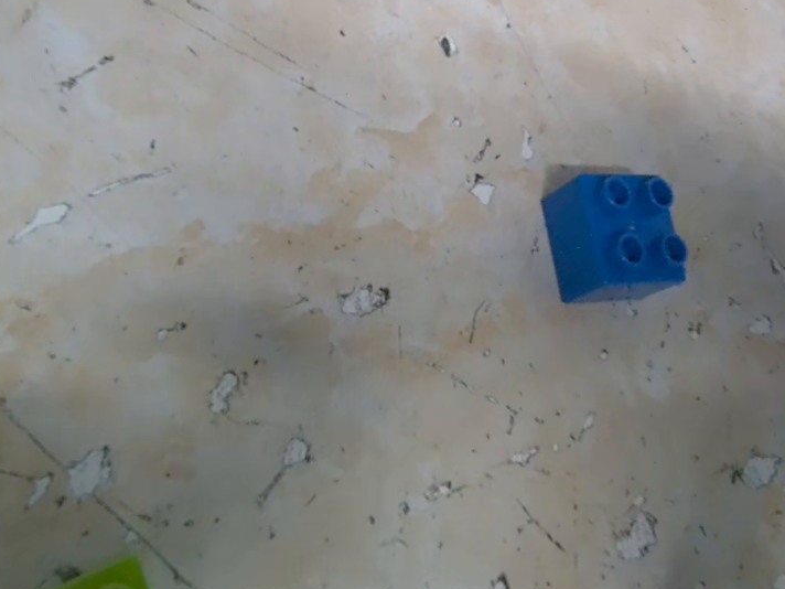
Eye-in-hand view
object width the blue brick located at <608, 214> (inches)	1.4
